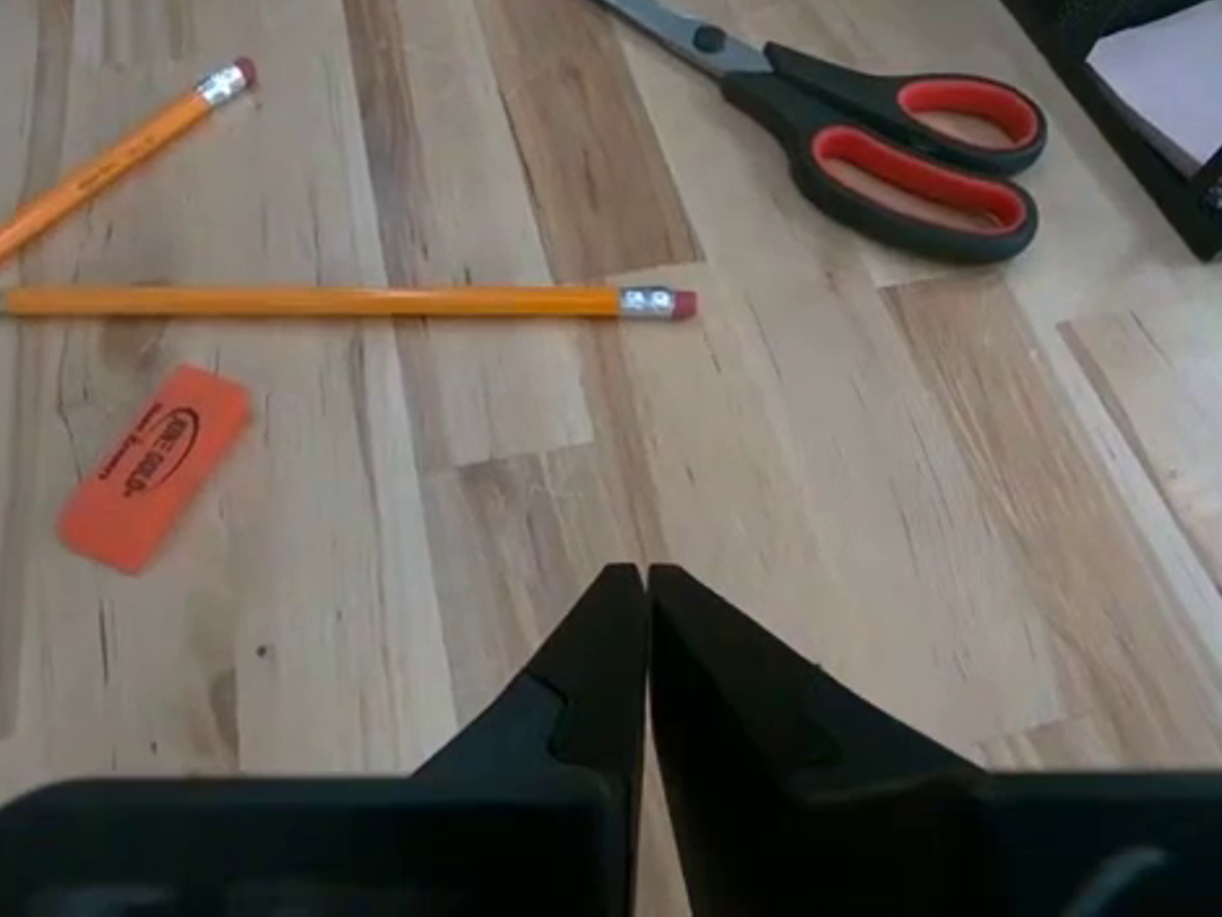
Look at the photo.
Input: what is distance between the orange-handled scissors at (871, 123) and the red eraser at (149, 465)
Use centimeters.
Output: approx. 22.1 cm
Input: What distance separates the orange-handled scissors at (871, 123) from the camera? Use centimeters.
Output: approx. 25.4 cm
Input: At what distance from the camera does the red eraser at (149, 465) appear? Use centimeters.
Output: approx. 19.3 cm
